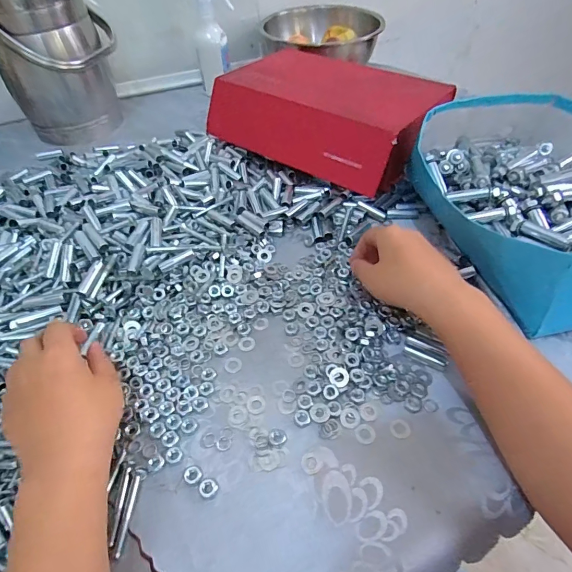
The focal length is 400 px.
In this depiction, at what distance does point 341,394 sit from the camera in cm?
34.4

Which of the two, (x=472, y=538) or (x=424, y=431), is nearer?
(x=472, y=538)

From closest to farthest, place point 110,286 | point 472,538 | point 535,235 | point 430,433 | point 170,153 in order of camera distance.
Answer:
point 472,538 < point 430,433 < point 535,235 < point 110,286 < point 170,153

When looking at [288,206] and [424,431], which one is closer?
[424,431]

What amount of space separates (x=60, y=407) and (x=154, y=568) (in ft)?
0.407

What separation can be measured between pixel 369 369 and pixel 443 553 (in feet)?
0.462

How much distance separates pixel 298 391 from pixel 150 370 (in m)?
0.137

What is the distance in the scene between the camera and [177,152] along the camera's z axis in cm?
59.9

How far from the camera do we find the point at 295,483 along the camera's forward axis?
30.0 cm

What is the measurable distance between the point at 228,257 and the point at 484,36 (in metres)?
1.102

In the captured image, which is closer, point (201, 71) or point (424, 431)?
point (424, 431)

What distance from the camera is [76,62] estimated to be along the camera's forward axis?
24.24 inches

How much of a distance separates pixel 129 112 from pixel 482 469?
786mm

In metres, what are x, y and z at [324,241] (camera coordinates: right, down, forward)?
(0.045, -0.052, 0.473)

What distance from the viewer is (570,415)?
0.271m

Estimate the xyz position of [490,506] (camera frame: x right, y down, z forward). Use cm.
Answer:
(14.6, 15.7, 28.7)

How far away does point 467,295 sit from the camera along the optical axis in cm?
30.3

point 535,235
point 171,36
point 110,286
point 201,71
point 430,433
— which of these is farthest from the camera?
point 171,36

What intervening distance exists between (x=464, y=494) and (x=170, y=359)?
0.264m

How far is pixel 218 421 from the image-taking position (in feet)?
1.102

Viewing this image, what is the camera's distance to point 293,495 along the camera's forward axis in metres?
0.295

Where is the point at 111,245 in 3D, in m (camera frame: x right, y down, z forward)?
(-0.188, -0.044, 0.434)

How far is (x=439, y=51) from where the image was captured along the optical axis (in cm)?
114.2
